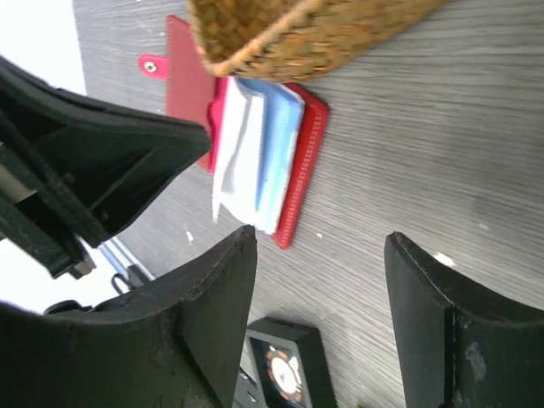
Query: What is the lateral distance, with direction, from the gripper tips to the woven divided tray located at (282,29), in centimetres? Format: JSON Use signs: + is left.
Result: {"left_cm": 1.3}
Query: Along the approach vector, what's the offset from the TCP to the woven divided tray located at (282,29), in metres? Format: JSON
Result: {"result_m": 0.044}
